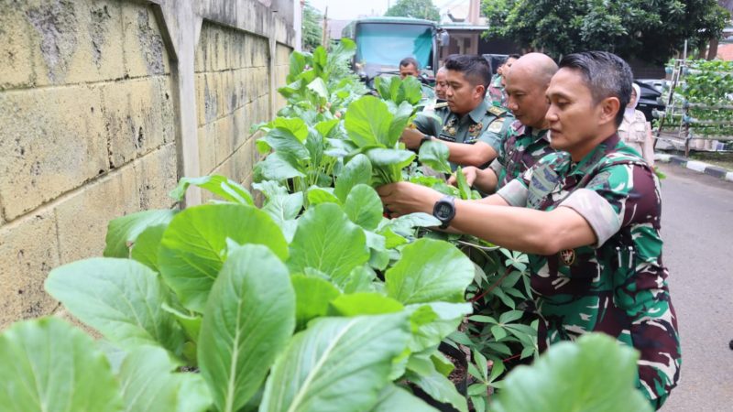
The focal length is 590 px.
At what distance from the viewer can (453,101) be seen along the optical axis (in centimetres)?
374

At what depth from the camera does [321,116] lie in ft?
8.34

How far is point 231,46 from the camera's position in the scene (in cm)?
396

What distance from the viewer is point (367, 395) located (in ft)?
1.59

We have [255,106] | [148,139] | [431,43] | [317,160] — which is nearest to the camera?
[317,160]

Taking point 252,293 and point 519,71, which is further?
point 519,71

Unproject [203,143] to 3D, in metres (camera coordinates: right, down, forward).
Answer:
(-0.89, -0.34, 3.20)

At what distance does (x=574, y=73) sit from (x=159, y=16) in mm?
1563

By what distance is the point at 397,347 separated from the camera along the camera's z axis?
1.61ft

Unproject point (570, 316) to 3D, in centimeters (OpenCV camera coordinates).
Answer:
(61, 33, 176)

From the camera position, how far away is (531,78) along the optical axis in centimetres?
269

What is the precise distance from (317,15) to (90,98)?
80.5ft

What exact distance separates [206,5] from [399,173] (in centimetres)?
203

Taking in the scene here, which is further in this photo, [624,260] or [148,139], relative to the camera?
[148,139]

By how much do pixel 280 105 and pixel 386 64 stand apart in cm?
836

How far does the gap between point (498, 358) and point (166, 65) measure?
5.80ft

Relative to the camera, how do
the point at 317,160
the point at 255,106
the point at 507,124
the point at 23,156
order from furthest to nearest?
the point at 255,106 → the point at 507,124 → the point at 317,160 → the point at 23,156

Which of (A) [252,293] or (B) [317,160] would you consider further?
(B) [317,160]

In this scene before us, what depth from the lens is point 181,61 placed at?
2.59 metres

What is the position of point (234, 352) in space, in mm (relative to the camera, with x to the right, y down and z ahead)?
(-121, 134, 538)

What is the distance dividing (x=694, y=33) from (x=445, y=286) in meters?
16.8

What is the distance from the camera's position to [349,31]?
56.3 feet

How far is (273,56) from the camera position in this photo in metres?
6.10
